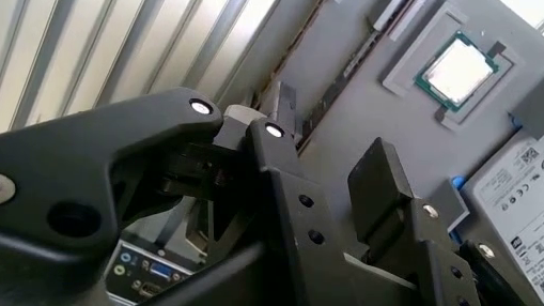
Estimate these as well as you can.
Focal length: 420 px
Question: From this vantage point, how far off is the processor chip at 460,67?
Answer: 9.7 in.

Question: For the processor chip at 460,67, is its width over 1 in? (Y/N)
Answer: Y.

